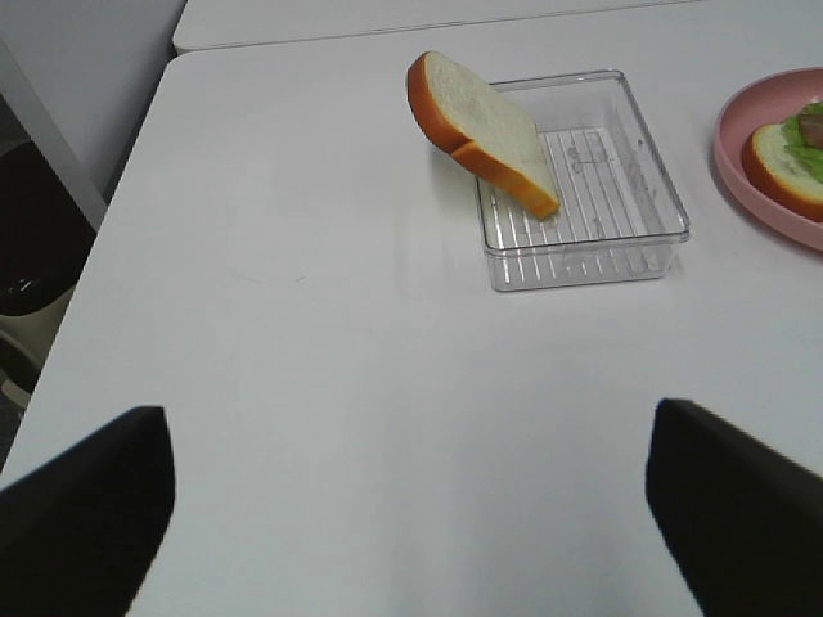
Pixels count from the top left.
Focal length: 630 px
Q: Measure the sideways offset of the bread slice @ column 467, row 118 from the jaws. I need it in centimeters.
A: About 4.6 cm to the right, I think.
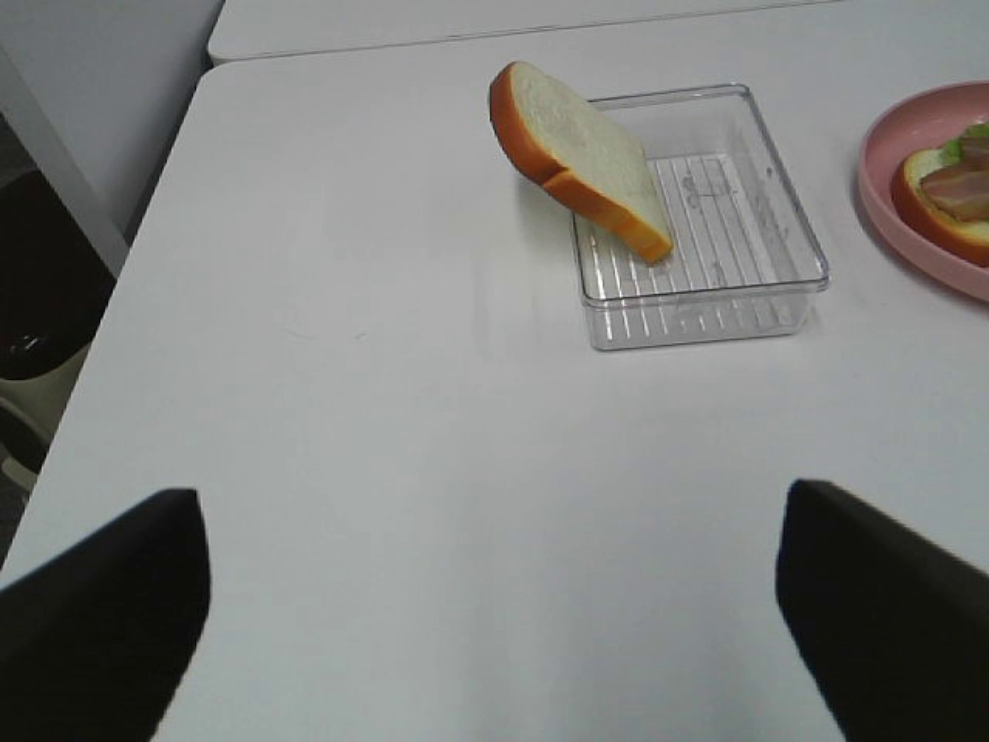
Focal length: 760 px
Q: Measure the sideways offset of the bread @ column 558, row 139 from the jaws. I need it in centimeters.
A: About 4.4 cm to the right, I think.
